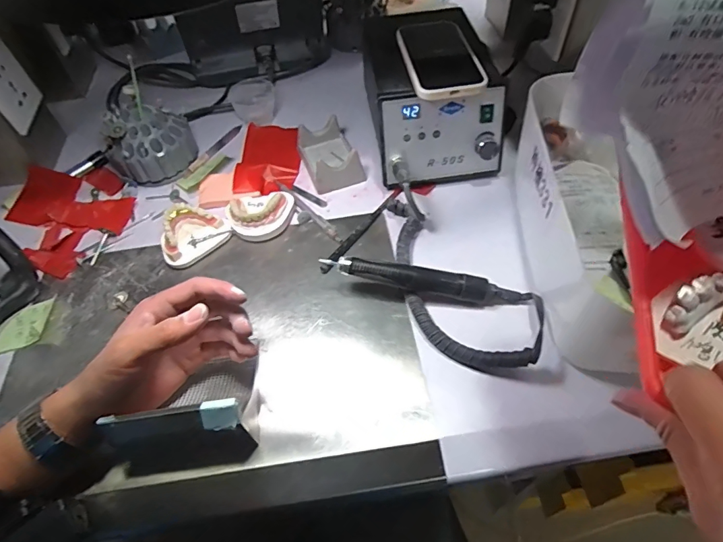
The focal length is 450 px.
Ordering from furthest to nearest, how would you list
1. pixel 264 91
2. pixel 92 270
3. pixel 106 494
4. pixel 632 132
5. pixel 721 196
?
pixel 264 91 → pixel 92 270 → pixel 106 494 → pixel 721 196 → pixel 632 132

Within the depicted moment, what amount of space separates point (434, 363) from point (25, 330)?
434mm

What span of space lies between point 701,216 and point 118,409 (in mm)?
388

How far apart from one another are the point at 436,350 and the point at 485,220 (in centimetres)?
17.7

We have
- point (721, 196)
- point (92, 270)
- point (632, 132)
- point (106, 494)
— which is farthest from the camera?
point (92, 270)

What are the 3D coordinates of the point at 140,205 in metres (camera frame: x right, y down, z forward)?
(-0.282, -0.084, 0.566)

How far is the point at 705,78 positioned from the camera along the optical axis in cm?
17.8

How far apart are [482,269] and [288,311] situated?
210 mm

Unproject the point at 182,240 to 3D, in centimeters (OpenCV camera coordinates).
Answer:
(-20.4, -3.6, 50.8)

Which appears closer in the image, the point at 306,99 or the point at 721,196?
the point at 721,196

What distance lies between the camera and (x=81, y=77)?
722mm

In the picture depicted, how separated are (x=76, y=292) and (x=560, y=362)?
0.512 meters

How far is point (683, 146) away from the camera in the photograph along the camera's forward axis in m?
0.204

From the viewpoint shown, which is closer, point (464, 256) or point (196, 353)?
point (196, 353)

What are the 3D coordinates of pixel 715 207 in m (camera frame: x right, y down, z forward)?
(0.180, -0.032, 0.228)

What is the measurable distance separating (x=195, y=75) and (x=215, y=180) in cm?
23.7

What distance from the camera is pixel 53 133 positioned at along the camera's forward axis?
24.39 inches

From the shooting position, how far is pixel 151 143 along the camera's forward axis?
53.9 cm

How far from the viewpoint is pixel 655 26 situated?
0.530 ft

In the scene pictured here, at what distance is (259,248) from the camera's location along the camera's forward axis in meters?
0.516

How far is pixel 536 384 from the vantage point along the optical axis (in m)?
0.399

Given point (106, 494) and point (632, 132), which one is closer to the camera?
point (632, 132)

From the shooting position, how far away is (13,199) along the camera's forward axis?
0.599 meters
